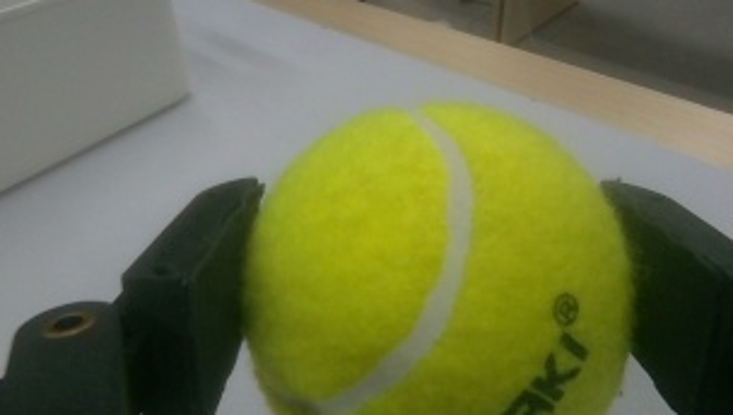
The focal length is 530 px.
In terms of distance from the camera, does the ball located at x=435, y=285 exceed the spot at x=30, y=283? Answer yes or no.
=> no
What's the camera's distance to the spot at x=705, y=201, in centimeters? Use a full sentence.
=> In this image, the depth of the spot at x=705, y=201 is roughly 27.3 centimeters.
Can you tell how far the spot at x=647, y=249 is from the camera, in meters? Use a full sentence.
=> The camera is separated from the spot at x=647, y=249 by 0.076 meters.
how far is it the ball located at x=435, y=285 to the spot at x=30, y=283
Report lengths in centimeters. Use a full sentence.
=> The 3D distance between the ball located at x=435, y=285 and the spot at x=30, y=283 comes to 26.0 centimeters.
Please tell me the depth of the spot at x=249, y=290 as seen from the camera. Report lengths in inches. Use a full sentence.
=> The estimated depth of the spot at x=249, y=290 from the camera is 3.0 inches.
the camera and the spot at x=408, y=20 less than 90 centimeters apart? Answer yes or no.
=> yes
